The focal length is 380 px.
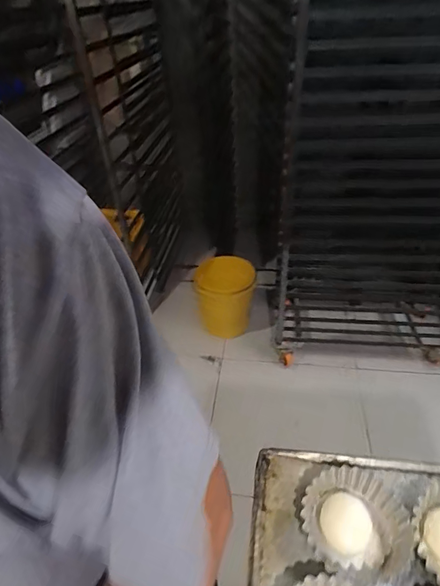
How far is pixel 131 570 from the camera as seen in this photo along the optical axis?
0.18 meters

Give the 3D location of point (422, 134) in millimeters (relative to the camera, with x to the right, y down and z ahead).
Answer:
(527, -412, 982)

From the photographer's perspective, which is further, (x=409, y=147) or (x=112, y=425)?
(x=409, y=147)

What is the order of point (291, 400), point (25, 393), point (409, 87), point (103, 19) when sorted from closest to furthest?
point (25, 393), point (409, 87), point (103, 19), point (291, 400)

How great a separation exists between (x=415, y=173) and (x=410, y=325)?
630 millimetres

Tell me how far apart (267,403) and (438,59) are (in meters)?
1.30

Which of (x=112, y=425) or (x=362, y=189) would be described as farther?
(x=362, y=189)

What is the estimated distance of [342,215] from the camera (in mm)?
1291

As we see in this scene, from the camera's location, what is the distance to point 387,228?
4.236 ft

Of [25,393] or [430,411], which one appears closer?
[25,393]

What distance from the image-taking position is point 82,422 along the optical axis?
6.27 inches

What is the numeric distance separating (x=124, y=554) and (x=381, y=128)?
3.723ft

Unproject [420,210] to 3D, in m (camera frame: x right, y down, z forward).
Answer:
(0.671, -0.275, 1.259)

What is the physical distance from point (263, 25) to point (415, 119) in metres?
0.94

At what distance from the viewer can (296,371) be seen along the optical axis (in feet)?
5.29

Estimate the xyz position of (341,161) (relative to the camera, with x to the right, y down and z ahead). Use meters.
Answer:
(0.364, -0.392, 1.133)

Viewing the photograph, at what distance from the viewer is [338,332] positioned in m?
1.59

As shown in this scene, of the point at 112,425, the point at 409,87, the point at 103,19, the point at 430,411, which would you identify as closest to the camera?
the point at 112,425

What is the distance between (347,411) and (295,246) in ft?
2.27

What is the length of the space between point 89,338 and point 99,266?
0.03m

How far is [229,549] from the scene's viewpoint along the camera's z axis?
1118 millimetres

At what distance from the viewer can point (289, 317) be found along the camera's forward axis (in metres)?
1.61

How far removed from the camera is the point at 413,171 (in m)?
1.18
